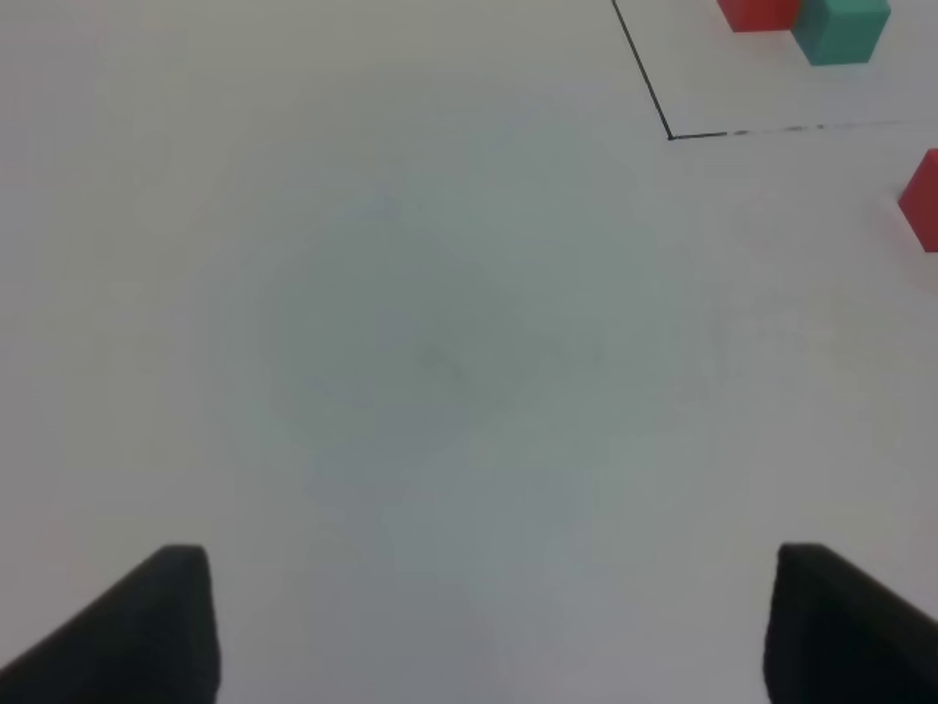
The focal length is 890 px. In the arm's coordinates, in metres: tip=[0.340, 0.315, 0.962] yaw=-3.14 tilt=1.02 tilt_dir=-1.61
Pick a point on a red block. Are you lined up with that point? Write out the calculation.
Red block: pixel (916, 191)
Where the gripper would land if it went straight down: below the image
Gap right in the image: about 0.245 m
Gap up in the image: about 0.297 m
Image right, in the arm's axes = (cos(yaw), sin(yaw)) = (cos(-3.14), sin(-3.14)) = (-1.000, -0.002)
Image up, in the arm's axes = (-sin(yaw), cos(yaw)) = (0.002, -1.000)
Move = gap right * image right + gap up * image up = 0.245 * (-1.000, -0.002) + 0.297 * (0.002, -1.000) = (-0.244, -0.297) m
Goal = tip + move = (0.340, 0.315) + (-0.244, -0.297) = (0.096, 0.018) m
Distance to move = sqrt((-0.244)^2 + (-0.297)^2) = 0.384 m
Lined up (within 0.02 m)? 0.384 >= 0.02, so no
